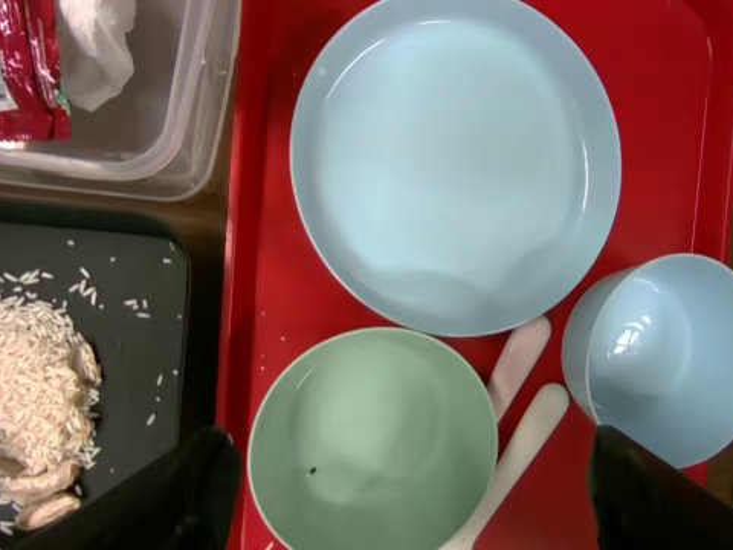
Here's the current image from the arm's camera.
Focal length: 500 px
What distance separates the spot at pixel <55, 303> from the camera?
roughly 257 millimetres
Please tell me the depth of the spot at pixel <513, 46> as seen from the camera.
roughly 266 millimetres
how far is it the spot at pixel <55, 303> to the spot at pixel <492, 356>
roughly 231 millimetres
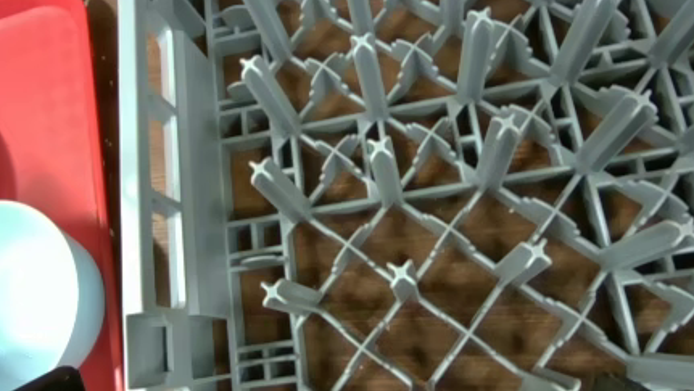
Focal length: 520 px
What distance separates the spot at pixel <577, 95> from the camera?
roughly 296 millimetres
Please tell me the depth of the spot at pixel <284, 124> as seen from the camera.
roughly 299 millimetres
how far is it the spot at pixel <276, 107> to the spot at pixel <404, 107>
roughly 78 millimetres
